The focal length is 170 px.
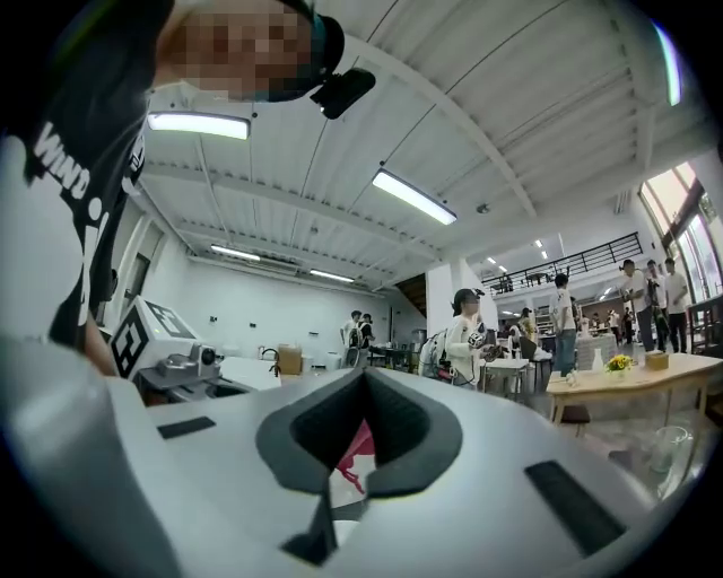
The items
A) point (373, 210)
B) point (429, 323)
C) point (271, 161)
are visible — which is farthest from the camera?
point (429, 323)

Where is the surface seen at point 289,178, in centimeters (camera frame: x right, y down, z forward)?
(-96.3, -137.0, 192.0)

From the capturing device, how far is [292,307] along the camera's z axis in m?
4.587

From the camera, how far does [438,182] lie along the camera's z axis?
5.956ft

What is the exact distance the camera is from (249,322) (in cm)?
404.7

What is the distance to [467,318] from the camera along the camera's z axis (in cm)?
125.0

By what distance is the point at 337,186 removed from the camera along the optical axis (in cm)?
205.8

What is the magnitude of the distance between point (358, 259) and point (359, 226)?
153.0 cm

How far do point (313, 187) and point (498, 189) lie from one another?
2.378 metres

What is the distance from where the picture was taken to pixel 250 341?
3963 millimetres

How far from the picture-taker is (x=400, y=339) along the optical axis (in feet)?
15.217

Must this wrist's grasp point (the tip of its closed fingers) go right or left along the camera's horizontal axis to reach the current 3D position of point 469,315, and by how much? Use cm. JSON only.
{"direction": "right", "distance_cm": 90.7}

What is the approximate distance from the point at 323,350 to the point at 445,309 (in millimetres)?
3498

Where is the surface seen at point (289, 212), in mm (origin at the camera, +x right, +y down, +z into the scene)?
(-1228, -1180, 2592)

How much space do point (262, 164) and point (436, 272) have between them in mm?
3933

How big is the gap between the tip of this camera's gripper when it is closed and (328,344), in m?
5.088

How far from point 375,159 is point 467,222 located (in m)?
1.810

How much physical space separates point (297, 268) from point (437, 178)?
379.2 centimetres

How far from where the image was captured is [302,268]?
435.3cm

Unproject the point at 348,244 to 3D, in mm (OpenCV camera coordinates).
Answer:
(-306, -811, 3476)

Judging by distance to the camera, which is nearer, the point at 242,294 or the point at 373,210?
the point at 373,210

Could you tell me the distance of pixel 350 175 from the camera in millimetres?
1870

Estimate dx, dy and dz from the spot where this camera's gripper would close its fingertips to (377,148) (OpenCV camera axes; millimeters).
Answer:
(161, -1460, 1387)

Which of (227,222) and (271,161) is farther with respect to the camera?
(227,222)

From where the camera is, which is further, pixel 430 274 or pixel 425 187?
pixel 430 274

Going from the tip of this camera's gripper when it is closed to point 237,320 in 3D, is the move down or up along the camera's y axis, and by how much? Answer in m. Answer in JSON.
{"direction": "down", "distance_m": 0.949}

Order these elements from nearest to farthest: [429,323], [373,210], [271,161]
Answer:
[271,161], [373,210], [429,323]
